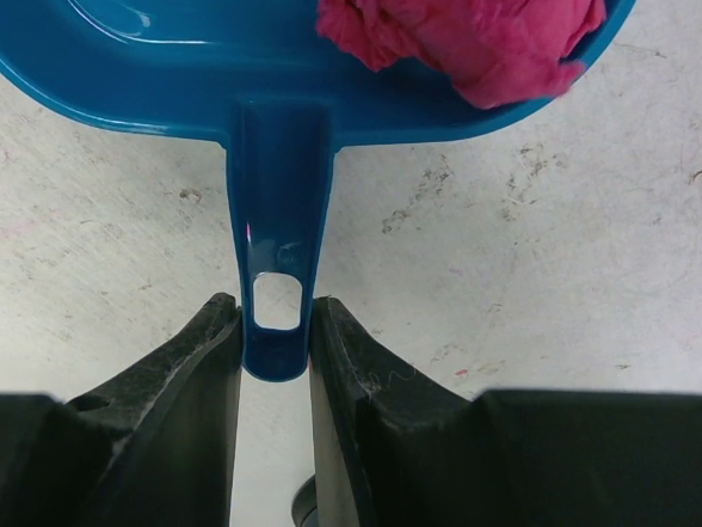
Q1. What's the handle's width, in centimeters? Round it.
A1. about 2 centimetres

Q2. what depth is the blue dustpan at
[centimeters] Round it.
A2. about 11 centimetres

Q3. Which object has the greater depth, the pink scrap or the handle?
A3. the handle

Q4. How far does the handle located at (x=279, y=155) sit from the blue dustpan located at (x=160, y=43), in centimeters? Round it.
A4. about 4 centimetres

